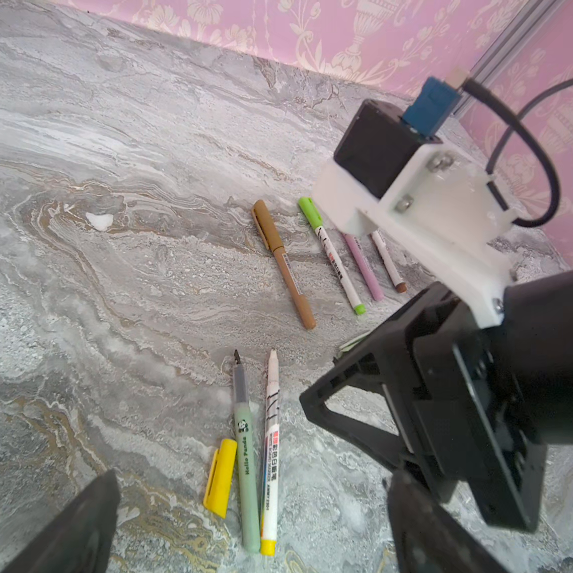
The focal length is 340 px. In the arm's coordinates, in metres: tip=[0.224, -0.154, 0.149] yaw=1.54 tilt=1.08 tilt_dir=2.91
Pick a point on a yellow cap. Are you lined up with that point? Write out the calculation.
Yellow cap: pixel (221, 469)
Going straight down, the gripper lands at: (164, 515)
Offset right in the image ~ 0.032 m
Offset up in the image ~ 0.024 m
Image right, in the arm's axes = (cos(yaw), sin(yaw)) = (cos(1.54), sin(1.54)) = (0.031, 1.000)
Image up, in the arm's axes = (-sin(yaw), cos(yaw)) = (-1.000, 0.031)
Move = offset right * image right + offset up * image up = 0.032 * (0.031, 1.000) + 0.024 * (-1.000, 0.031) = (-0.023, 0.033) m
Target = tip + move = (0.224, -0.154) + (-0.023, 0.033) = (0.201, -0.121) m
Length of the move = sqrt((-0.023)**2 + 0.033**2) = 0.040 m
Lined up (within 0.02 m)? 0.040 >= 0.02, so no
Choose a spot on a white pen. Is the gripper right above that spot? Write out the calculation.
White pen: pixel (272, 420)
Going straight down, the gripper lands at: (164, 515)
Offset right in the image ~ 0.069 m
Offset up in the image ~ 0.055 m
Image right, in the arm's axes = (cos(yaw), sin(yaw)) = (cos(1.54), sin(1.54)) = (0.031, 1.000)
Image up, in the arm's axes = (-sin(yaw), cos(yaw)) = (-1.000, 0.031)
Move = offset right * image right + offset up * image up = 0.069 * (0.031, 1.000) + 0.055 * (-1.000, 0.031) = (-0.053, 0.071) m
Target = tip + move = (0.224, -0.154) + (-0.053, 0.071) = (0.171, -0.083) m
Length of the move = sqrt((-0.053)**2 + 0.071**2) = 0.089 m
Lined up (within 0.02 m)? 0.089 >= 0.02, so no
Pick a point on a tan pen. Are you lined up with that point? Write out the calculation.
Tan pen: pixel (262, 217)
Going straight down, the gripper lands at: (164, 515)
Offset right in the image ~ 0.063 m
Offset up in the image ~ 0.242 m
Image right, in the arm's axes = (cos(yaw), sin(yaw)) = (cos(1.54), sin(1.54)) = (0.031, 1.000)
Image up, in the arm's axes = (-sin(yaw), cos(yaw)) = (-1.000, 0.031)
Move = offset right * image right + offset up * image up = 0.063 * (0.031, 1.000) + 0.242 * (-1.000, 0.031) = (-0.240, 0.071) m
Target = tip + move = (0.224, -0.154) + (-0.240, 0.071) = (-0.016, -0.083) m
Length of the move = sqrt((-0.240)**2 + 0.071**2) = 0.250 m
Lined up (within 0.02 m)? 0.250 >= 0.02, so no
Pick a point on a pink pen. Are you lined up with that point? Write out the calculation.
Pink pen: pixel (365, 265)
Going straight down, the gripper lands at: (164, 515)
Offset right in the image ~ 0.184 m
Offset up in the image ~ 0.218 m
Image right, in the arm's axes = (cos(yaw), sin(yaw)) = (cos(1.54), sin(1.54)) = (0.031, 1.000)
Image up, in the arm's axes = (-sin(yaw), cos(yaw)) = (-1.000, 0.031)
Move = offset right * image right + offset up * image up = 0.184 * (0.031, 1.000) + 0.218 * (-1.000, 0.031) = (-0.212, 0.191) m
Target = tip + move = (0.224, -0.154) + (-0.212, 0.191) = (0.012, 0.037) m
Length of the move = sqrt((-0.212)**2 + 0.191**2) = 0.285 m
Lined up (within 0.02 m)? 0.285 >= 0.02, so no
